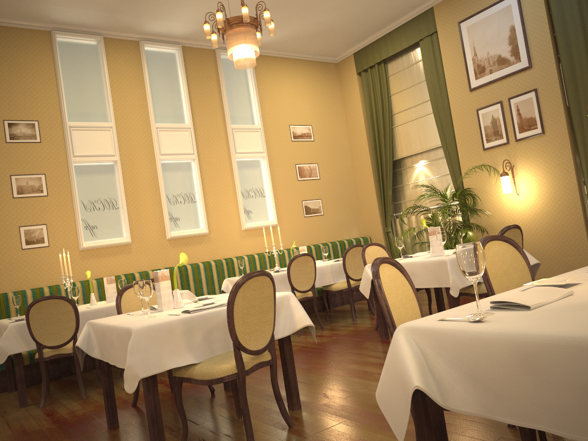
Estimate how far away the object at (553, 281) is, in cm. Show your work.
Edges: (523, 285), (584, 281)
Physical size ≈ 23.5 cm
Size in the image = sqrt((584 - 523)^2 + (285 - 281)^2) = 61 px
Focal length ≈ 510 px
Depth = focal length * physical size / size in the image = 510 * 23.5 / 61 = 196.5 cm
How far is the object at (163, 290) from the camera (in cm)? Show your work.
Edges: (160, 270), (166, 310)
Physical size ≈ 28.0 cm
Size in the image = sqrt((166 - 160)^2 + (310 - 270)^2) = 40 px
Depth = focal length * physical size / size in the image = 510 * 28.0 / 40 = 357.0 cm
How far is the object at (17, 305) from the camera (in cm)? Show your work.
Edges: (17, 294), (17, 317)
Physical size ≈ 23.4 cm
Size in the image = 317 - 294 = 23 px
Depth = focal length * physical size / size in the image = 510 * 23.4 / 23 = 518.9 cm
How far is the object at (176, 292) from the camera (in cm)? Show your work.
Edges: (182, 252), (176, 308)
Physical size ≈ 39.1 cm
Size in the image = sqrt((182 - 176)^2 + (308 - 252)^2) = 56 px
Depth = focal length * physical size / size in the image = 510 * 39.1 / 56 = 356.1 cm
